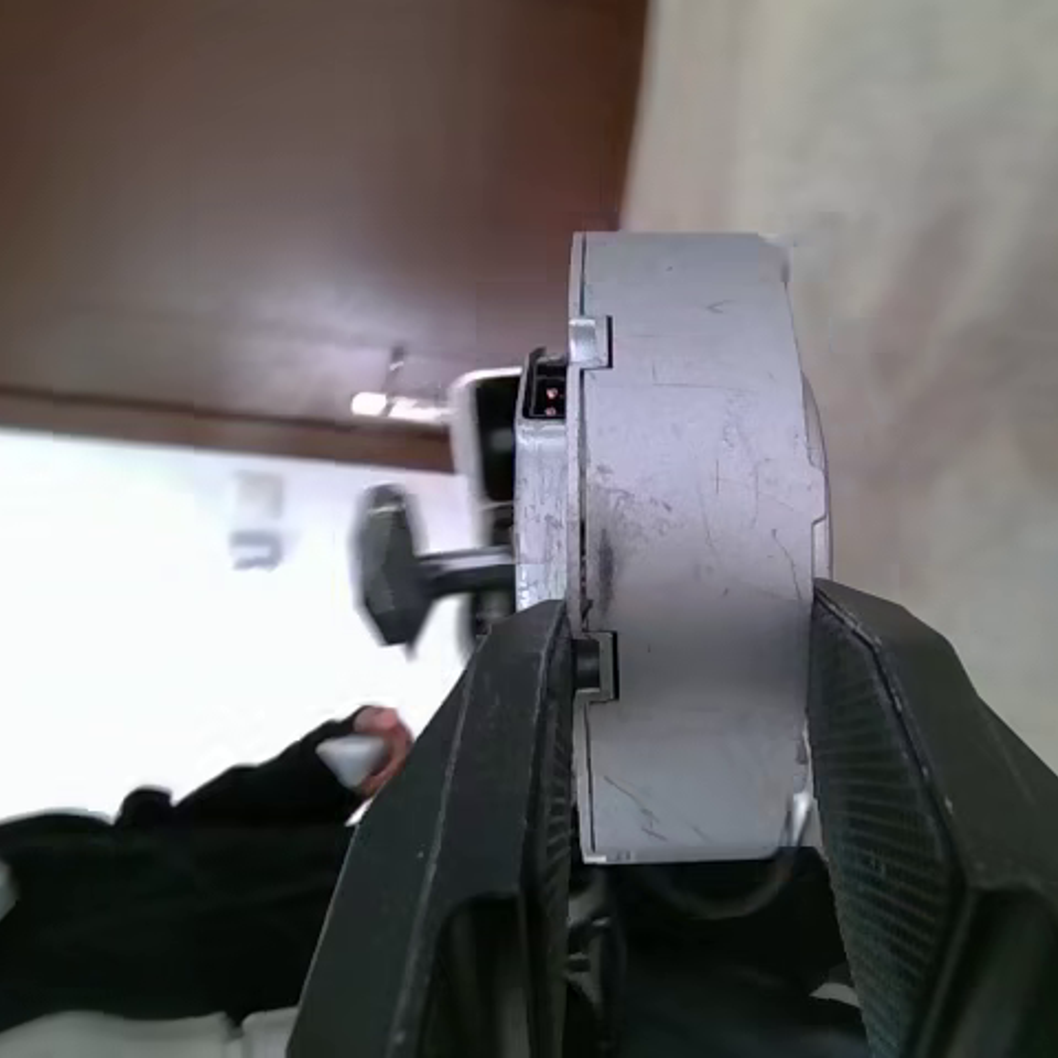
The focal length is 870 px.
longest side of the housing at column 695, row 508: 85 millimeters
the housing at column 695, row 508 width estimate: 29 millimeters
depth of the housing at column 695, row 508: 99 millimeters
